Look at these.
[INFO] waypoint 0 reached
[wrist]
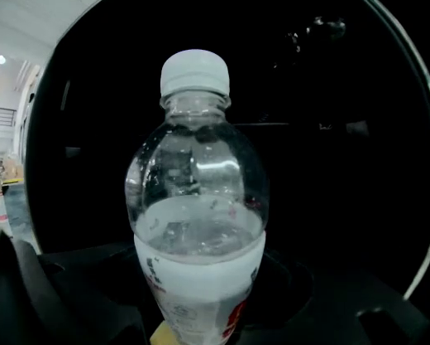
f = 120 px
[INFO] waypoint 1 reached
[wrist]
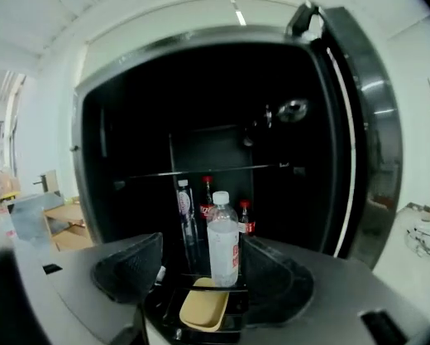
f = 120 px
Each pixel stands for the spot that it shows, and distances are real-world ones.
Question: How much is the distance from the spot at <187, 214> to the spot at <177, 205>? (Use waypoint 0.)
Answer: 0.3 inches.

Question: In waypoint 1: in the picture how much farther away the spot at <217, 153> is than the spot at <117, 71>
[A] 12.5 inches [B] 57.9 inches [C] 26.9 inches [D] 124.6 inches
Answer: A

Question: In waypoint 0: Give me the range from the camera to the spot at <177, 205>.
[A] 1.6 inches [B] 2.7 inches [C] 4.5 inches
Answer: B

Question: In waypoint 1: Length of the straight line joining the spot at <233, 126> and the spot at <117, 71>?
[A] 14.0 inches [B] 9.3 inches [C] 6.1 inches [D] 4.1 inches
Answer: A

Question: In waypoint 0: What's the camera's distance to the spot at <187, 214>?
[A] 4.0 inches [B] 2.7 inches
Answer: B

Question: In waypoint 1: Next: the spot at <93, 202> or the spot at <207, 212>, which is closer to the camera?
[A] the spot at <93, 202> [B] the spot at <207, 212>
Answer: A

